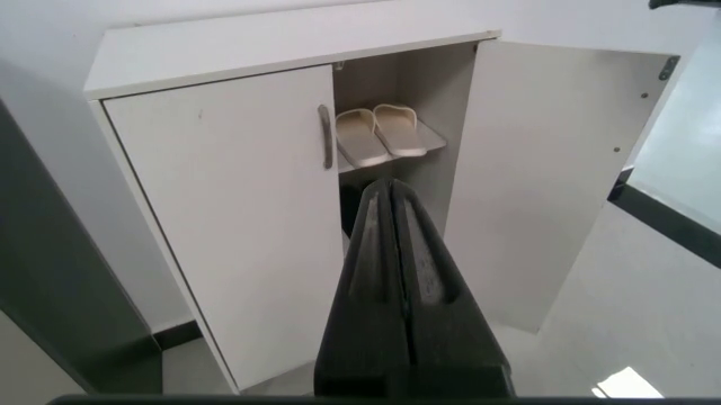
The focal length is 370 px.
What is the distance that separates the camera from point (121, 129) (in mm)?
393

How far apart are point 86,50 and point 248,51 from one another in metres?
0.307

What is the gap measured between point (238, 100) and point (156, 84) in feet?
0.280

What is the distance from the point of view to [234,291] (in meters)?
0.584

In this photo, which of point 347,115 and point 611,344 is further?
point 611,344

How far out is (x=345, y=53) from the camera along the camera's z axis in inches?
17.49

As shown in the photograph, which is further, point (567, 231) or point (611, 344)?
point (611, 344)

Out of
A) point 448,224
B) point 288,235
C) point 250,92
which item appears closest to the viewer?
point 250,92

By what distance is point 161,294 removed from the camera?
0.862 metres

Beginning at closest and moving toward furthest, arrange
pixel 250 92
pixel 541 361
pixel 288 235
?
pixel 250 92
pixel 288 235
pixel 541 361

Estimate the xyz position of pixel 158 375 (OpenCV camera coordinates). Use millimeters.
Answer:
(-476, 395, 852)

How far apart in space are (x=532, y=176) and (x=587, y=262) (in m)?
0.737

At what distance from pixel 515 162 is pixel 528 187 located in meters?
0.054

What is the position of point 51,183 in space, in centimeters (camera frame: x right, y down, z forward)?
(-53.8, -4.2, 62.8)

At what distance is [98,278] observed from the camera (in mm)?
704

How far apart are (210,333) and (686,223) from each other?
1584 mm

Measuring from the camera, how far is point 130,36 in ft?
1.724

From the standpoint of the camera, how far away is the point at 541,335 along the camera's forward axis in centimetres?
98.0

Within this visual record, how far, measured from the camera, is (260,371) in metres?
0.727

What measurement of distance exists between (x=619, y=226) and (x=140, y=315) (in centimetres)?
149.5

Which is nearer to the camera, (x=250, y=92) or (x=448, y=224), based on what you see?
(x=250, y=92)

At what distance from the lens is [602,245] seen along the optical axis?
47.59 inches

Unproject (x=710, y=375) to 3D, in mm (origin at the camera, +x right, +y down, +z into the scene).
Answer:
(893, 428, 927)
